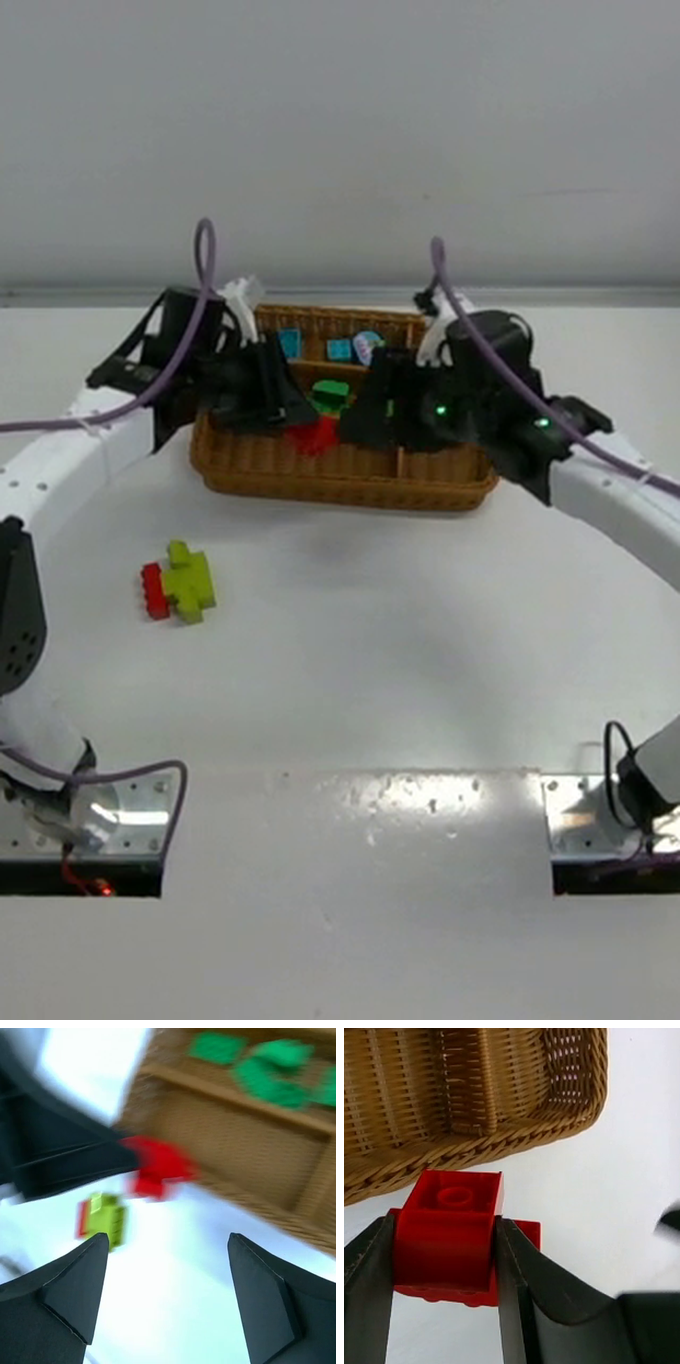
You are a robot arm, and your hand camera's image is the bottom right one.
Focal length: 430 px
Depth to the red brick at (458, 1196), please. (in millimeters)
approx. 159 mm
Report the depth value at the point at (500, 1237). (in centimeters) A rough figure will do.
approx. 12 cm
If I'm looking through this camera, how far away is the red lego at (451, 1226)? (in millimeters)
approx. 139 mm
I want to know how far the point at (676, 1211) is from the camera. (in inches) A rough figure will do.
approx. 8 in
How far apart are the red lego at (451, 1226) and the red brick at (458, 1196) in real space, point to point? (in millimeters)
approx. 22 mm
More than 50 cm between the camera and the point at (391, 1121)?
no
